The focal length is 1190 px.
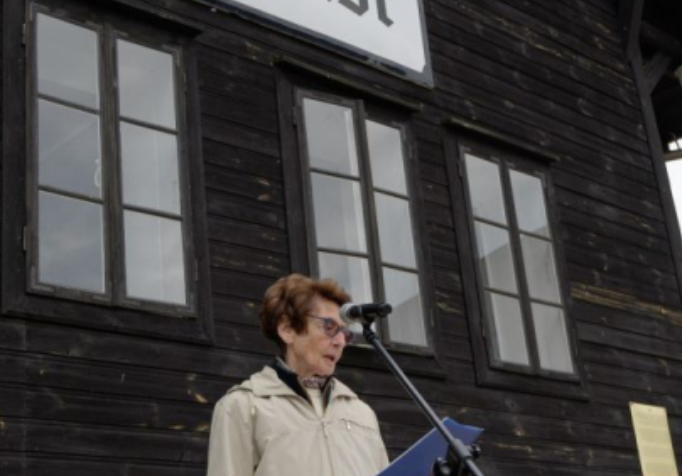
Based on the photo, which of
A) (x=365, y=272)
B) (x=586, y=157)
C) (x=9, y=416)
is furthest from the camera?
(x=586, y=157)

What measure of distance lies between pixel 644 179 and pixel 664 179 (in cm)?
20

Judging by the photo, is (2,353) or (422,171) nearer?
(2,353)

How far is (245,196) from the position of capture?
554 cm

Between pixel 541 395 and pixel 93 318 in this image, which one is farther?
pixel 541 395

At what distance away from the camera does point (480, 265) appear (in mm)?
6477

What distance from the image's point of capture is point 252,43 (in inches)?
232

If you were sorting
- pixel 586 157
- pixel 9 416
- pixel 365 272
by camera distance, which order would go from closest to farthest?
1. pixel 9 416
2. pixel 365 272
3. pixel 586 157

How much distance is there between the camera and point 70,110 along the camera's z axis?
5057 mm

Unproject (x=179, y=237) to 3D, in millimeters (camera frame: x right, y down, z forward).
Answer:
(-690, -4, 5213)

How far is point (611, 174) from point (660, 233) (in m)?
0.56

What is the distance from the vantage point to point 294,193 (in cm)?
571

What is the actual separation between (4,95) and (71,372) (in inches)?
45.0

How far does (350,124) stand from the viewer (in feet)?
20.3

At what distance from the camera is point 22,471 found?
4.34 m

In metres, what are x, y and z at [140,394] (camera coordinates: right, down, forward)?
(-0.78, 0.61, 4.76)

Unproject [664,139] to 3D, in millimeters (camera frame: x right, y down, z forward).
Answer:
(2852, -874, 10326)

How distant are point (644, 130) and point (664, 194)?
50 cm

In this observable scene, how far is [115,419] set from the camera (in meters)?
4.65

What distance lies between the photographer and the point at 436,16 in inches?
277

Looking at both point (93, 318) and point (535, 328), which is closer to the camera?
point (93, 318)

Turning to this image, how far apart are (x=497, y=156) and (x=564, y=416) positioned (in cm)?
157

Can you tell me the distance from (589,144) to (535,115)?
0.52 metres
